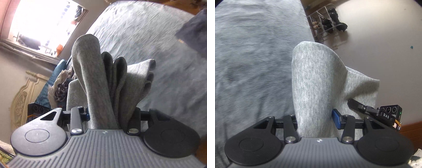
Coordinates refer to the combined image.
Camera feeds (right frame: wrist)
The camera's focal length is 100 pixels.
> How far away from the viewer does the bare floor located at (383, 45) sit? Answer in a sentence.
Seen from the camera, the bare floor located at (383, 45) lies at a depth of 115.3 centimetres.
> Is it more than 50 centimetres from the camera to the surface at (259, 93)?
nope
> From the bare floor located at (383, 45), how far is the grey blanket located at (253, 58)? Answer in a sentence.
The real-world distance between the bare floor located at (383, 45) and the grey blanket located at (253, 58) is approximately 162.4 centimetres.
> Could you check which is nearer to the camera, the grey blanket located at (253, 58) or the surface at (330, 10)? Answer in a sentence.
In this photo, of the grey blanket located at (253, 58) and the surface at (330, 10), the one closer to the camera is the grey blanket located at (253, 58).
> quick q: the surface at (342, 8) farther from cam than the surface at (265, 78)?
yep
